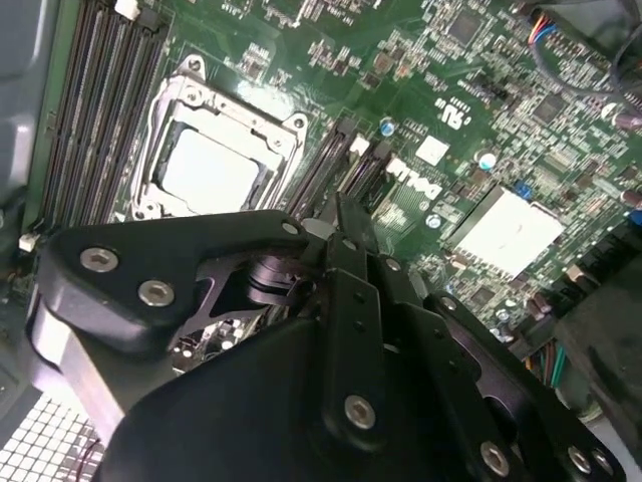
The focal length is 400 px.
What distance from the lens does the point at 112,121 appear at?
0.664 ft

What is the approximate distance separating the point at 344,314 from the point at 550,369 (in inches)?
8.30

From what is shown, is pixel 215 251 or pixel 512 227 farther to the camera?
pixel 512 227

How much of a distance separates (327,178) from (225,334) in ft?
0.462

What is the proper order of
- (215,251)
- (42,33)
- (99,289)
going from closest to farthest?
1. (99,289)
2. (215,251)
3. (42,33)

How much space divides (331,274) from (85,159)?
0.178 meters

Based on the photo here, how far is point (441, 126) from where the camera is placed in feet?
0.654

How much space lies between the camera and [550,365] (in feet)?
0.784

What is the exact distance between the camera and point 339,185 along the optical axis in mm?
216

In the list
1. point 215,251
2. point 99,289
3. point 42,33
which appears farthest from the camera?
point 42,33

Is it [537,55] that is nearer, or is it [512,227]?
[537,55]

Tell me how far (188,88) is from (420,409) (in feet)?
0.570

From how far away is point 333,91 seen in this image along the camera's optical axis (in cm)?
19.3

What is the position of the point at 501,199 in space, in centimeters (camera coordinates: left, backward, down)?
(-9.6, -20.9, -2.0)

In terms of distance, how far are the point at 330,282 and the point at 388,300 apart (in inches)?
0.83

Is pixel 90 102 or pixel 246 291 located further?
pixel 90 102

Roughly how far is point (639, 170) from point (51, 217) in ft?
1.085

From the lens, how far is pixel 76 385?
0.233 ft

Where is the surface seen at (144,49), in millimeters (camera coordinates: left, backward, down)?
(81, -183, -87)

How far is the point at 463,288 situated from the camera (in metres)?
0.252

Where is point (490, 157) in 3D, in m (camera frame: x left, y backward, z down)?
(-0.086, -0.198, -0.041)

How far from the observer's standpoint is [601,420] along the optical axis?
20.7 centimetres

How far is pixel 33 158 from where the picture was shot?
215mm
